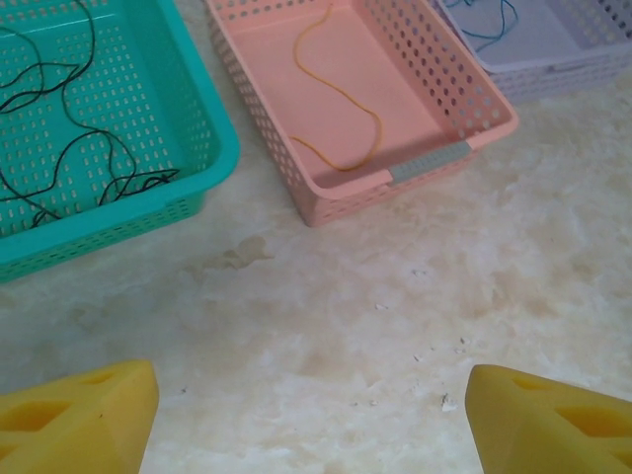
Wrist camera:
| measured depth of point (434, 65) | 16.3 inches. |
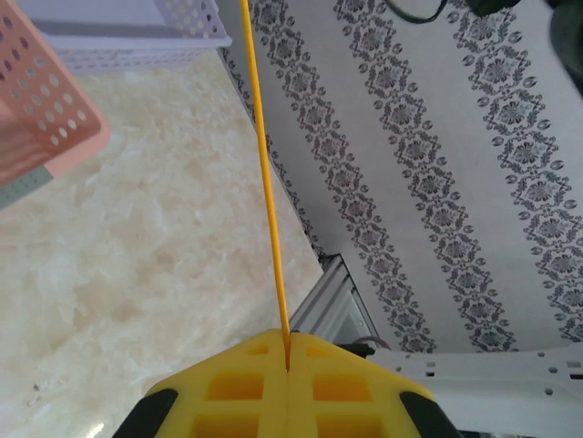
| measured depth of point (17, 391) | 10.1 inches. |
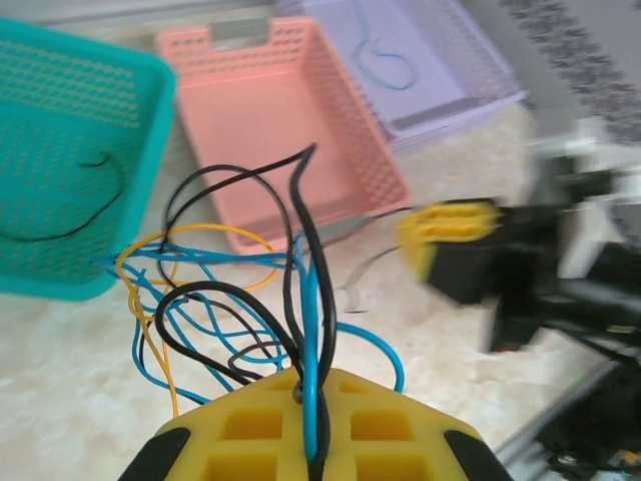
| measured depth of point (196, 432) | 2.5 inches. |
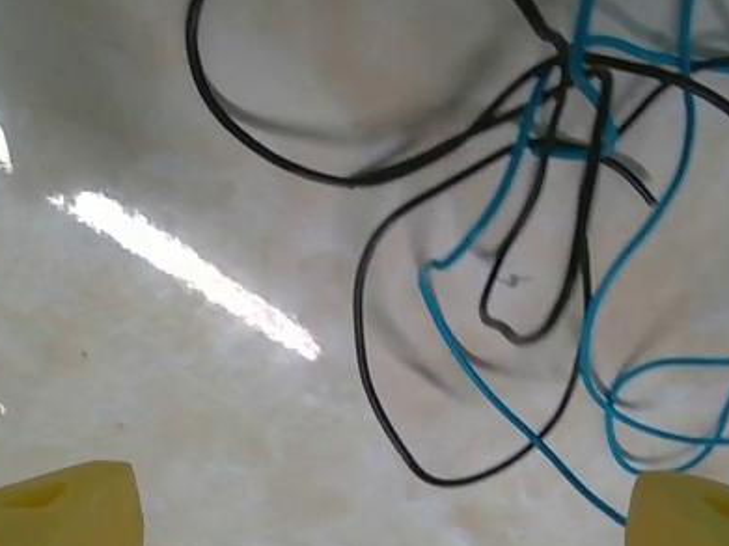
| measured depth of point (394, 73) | 4.9 inches. |
